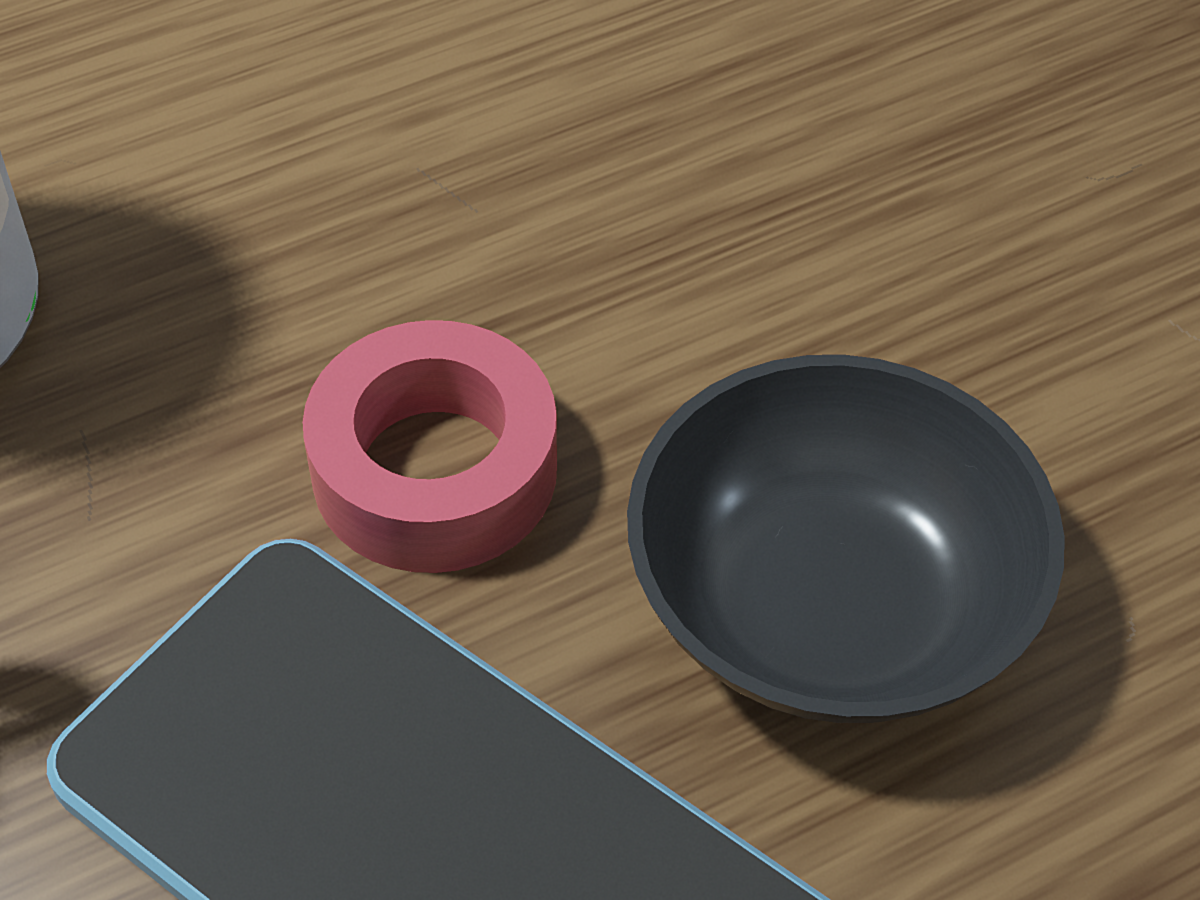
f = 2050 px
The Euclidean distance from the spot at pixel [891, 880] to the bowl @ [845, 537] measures 7.6 centimetres.
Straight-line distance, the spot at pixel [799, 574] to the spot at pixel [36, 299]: 18.5 centimetres.
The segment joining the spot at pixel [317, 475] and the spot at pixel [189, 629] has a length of 4.1 centimetres.
